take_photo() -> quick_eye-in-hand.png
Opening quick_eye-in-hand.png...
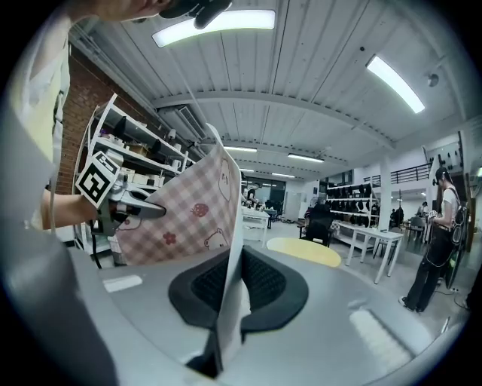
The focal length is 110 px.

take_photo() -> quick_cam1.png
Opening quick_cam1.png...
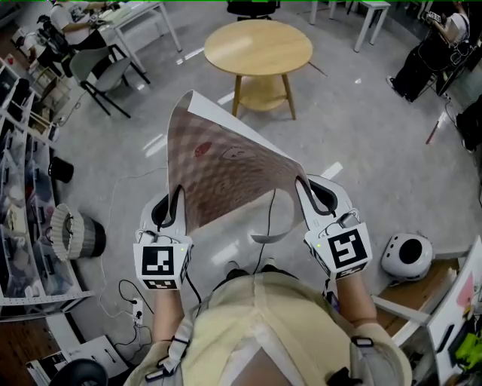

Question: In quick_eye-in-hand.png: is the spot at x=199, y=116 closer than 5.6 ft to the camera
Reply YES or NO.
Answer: NO

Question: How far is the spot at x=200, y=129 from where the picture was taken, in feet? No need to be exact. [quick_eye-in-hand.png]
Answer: 9 ft

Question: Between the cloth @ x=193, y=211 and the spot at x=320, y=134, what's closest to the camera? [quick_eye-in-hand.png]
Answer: The cloth @ x=193, y=211

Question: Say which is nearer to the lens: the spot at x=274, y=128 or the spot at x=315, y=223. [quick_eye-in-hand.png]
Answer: The spot at x=315, y=223

